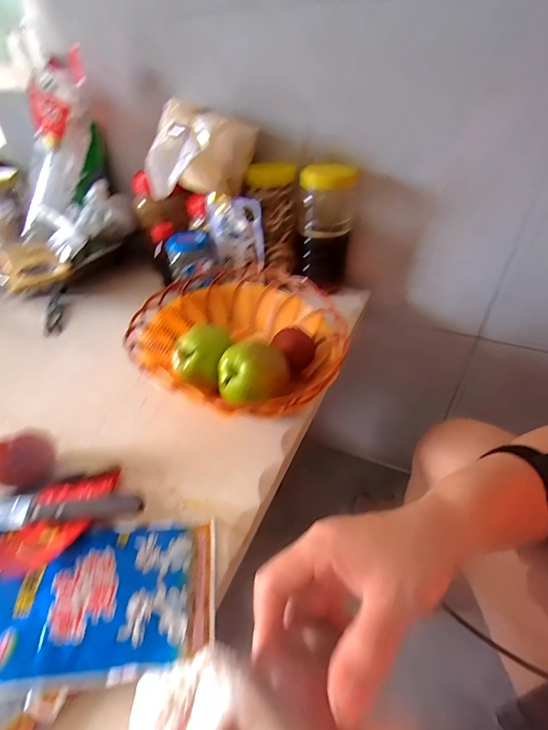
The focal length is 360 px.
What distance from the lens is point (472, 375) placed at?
24.70 inches

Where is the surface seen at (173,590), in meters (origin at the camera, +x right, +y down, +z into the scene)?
(-0.067, 0.151, 0.238)

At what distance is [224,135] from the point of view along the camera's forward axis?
1.503 feet

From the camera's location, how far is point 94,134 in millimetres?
601

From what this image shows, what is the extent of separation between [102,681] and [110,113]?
74.7cm

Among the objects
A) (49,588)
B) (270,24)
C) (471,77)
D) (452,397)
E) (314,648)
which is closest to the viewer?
(314,648)

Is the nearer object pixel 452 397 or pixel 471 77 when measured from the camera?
pixel 471 77

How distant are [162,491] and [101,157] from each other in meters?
0.611

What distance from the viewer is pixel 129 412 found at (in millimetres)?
381

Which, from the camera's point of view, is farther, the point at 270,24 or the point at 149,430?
the point at 270,24

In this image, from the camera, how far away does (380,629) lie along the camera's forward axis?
159 mm

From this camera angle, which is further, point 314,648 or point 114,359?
point 114,359

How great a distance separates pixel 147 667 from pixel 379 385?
1.919ft

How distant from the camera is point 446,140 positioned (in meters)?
0.452

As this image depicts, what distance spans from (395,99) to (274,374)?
35.7 cm

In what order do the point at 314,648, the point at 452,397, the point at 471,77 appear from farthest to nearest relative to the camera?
the point at 452,397, the point at 471,77, the point at 314,648

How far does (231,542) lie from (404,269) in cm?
46.6

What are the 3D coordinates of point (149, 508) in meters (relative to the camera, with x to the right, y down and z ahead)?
(-0.106, 0.122, 0.305)

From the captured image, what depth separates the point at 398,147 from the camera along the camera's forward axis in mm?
508

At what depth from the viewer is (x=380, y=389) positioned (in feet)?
2.328

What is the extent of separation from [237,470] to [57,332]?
36.1cm

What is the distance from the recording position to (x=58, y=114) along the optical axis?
0.528 m

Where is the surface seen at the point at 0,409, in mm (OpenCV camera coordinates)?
(-299, 48, 391)
